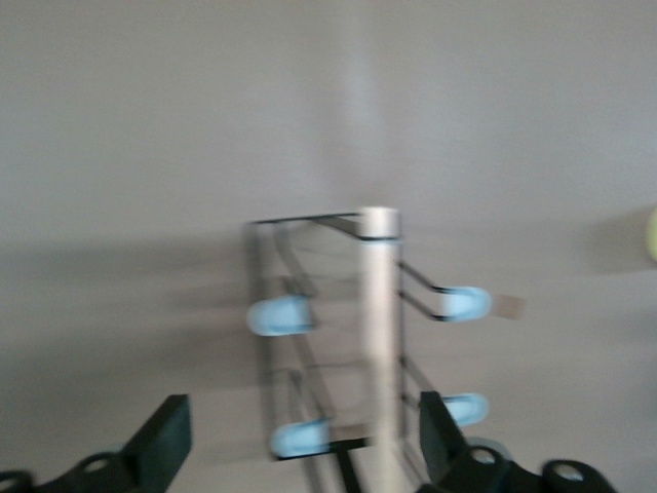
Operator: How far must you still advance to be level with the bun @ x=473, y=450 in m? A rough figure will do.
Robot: I can't see the bun here.
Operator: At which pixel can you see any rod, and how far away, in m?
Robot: x=378, y=339, 0.23 m
